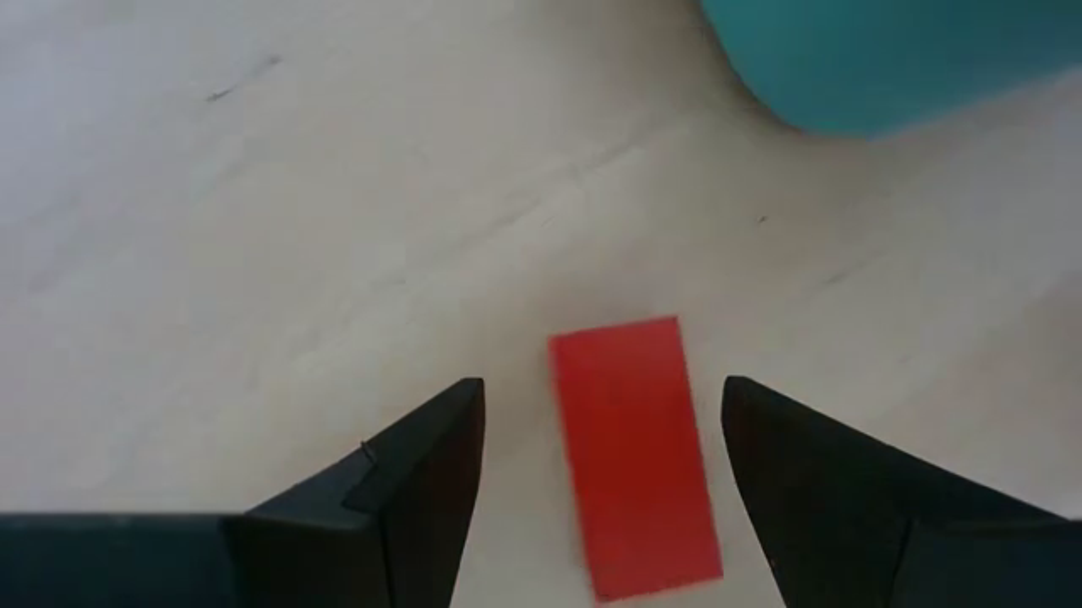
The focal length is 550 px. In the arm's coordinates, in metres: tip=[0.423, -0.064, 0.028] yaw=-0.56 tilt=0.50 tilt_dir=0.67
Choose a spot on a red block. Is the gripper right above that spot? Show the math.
Red block: pixel (621, 370)
Spot straight below the gripper: (577, 400)
Gap right in the picture ≈ 0.010 m
Gap up in the picture ≈ 0.006 m
Picture right, in the arm's axes = (cos(yaw), sin(yaw)) = (cos(-0.56), sin(-0.56)) = (0.847, -0.531)
Picture up, in the arm's axes = (-sin(yaw), cos(yaw)) = (0.531, 0.847)
Move = gap right × picture right + gap up × picture up = 0.010 × (0.847, -0.531) + 0.006 × (0.531, 0.847) = (0.012, 0.000) m
New position = tip + move = (0.423, -0.064) + (0.012, 0.000) = (0.435, -0.064) m
Distance to move = √(0.012² + 0.000²) = 0.012 m
Lined up (within 0.02 m)? 0.012 < 0.02, so yes
